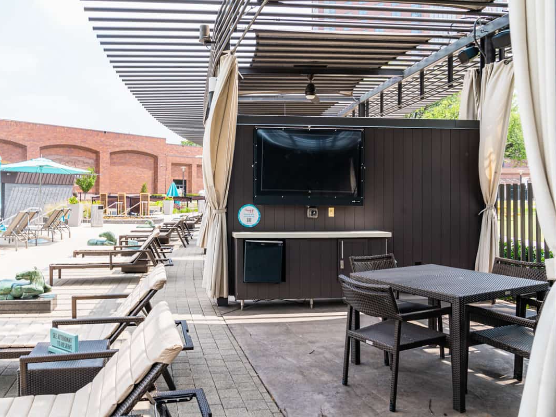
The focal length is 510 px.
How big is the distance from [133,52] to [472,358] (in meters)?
6.15

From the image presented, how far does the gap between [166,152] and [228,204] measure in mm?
30793

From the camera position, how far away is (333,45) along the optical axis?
290 inches

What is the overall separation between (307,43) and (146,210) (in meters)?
19.5

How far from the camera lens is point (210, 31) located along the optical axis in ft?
20.8

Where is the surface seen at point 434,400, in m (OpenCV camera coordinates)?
(1.05, 1.30, 3.45)

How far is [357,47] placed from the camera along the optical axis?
7.54m

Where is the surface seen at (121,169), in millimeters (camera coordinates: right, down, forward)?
(-10484, -2637, 34066)

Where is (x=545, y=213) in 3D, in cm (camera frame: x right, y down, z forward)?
(83, 2, 159)

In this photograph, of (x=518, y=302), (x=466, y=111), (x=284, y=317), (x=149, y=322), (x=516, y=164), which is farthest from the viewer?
(x=516, y=164)

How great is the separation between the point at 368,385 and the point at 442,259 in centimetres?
364

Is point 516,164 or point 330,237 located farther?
point 516,164

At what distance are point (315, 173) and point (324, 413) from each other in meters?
3.79

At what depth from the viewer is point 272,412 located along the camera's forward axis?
3238 millimetres

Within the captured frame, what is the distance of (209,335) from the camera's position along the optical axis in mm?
5115

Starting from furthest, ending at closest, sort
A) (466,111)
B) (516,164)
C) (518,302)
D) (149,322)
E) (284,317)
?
(516,164), (466,111), (284,317), (518,302), (149,322)

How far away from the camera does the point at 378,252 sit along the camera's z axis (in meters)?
6.50

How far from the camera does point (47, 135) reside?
3052 centimetres

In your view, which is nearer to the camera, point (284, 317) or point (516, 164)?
point (284, 317)

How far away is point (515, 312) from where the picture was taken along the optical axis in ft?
13.4

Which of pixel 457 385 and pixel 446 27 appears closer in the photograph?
pixel 457 385

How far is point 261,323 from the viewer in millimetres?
5678

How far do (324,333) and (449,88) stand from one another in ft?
20.7
